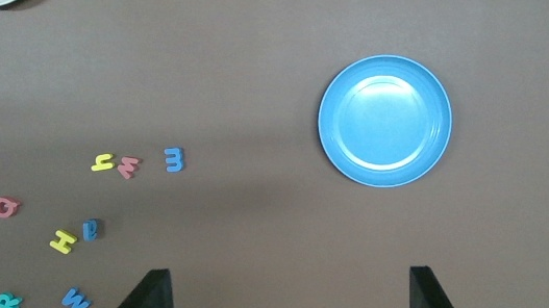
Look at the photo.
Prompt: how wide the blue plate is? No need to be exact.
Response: Approx. 20cm.

